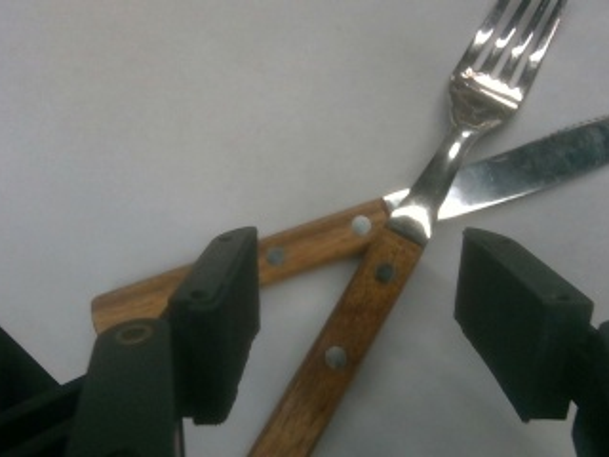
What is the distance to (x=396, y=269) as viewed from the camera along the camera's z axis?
4.54 inches

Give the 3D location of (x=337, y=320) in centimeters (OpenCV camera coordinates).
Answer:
(1.0, 2.7, 11.9)

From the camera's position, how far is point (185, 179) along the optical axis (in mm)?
147

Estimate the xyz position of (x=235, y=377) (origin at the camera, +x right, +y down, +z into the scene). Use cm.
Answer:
(-1.3, 2.9, 8.0)

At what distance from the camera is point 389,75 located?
142mm

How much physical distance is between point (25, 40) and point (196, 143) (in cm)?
8.3

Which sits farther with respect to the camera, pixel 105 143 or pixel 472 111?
pixel 105 143

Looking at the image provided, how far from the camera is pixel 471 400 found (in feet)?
0.41

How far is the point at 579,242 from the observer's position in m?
0.13

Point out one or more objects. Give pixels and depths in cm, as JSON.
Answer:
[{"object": "knife", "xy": [528, 162], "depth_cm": 12.7}, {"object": "fork", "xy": [413, 237], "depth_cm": 11.8}]

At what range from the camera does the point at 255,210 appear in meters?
0.14

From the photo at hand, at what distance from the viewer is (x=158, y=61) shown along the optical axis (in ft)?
0.51

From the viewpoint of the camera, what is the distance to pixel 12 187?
0.15 metres

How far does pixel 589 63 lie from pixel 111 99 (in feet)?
0.55

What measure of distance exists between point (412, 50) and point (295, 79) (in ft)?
0.14

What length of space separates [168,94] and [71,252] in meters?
0.07

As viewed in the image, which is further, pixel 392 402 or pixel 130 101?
pixel 130 101

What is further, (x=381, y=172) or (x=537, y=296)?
(x=381, y=172)
